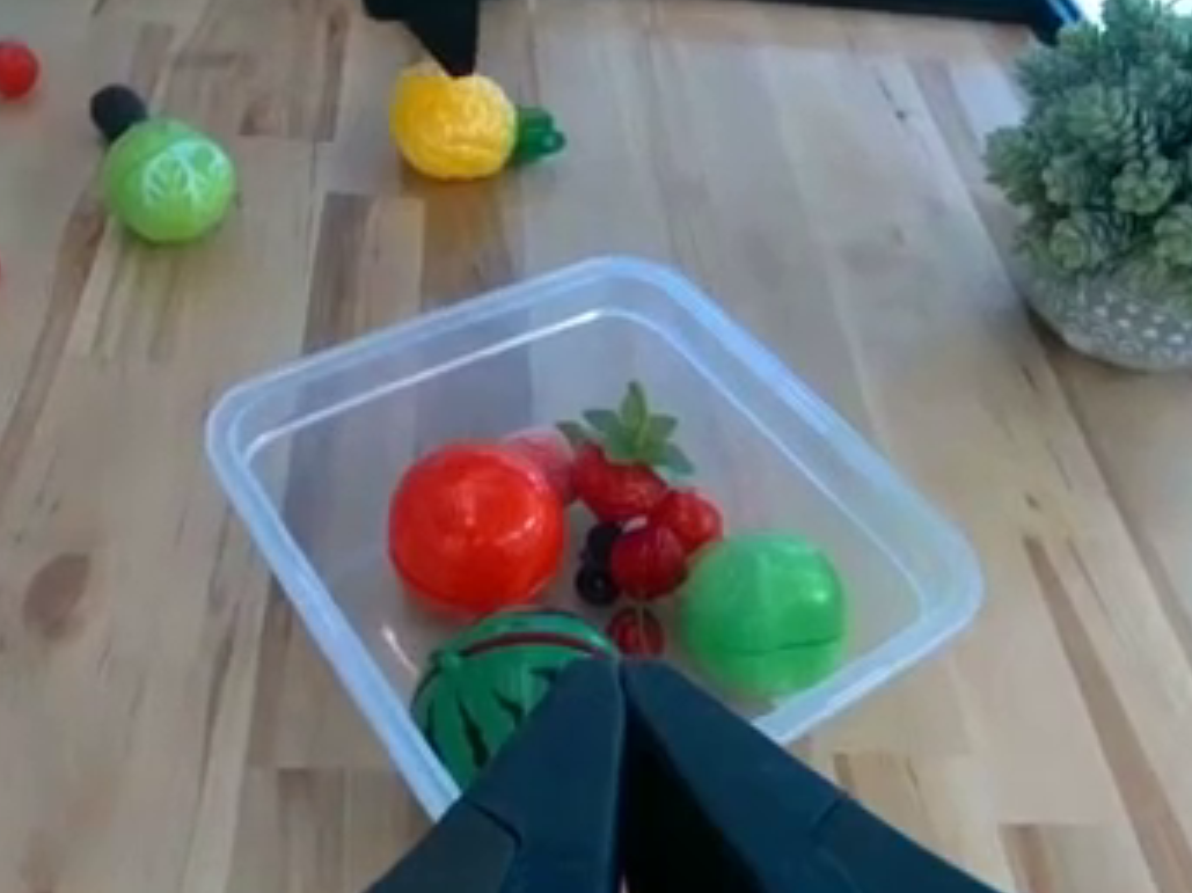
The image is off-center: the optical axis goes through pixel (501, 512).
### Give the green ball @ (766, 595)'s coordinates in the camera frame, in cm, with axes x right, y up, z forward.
7.8, -2.5, 34.2

